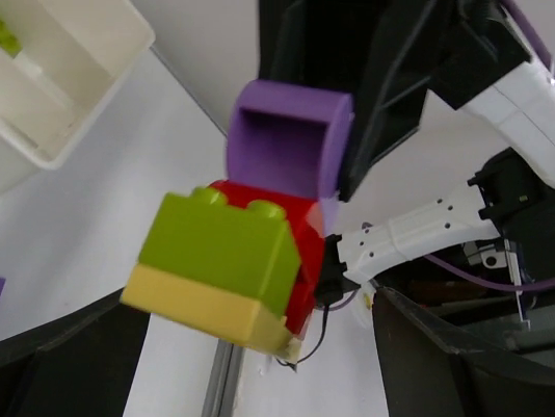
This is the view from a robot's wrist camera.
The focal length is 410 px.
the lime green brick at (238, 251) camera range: 92 mm
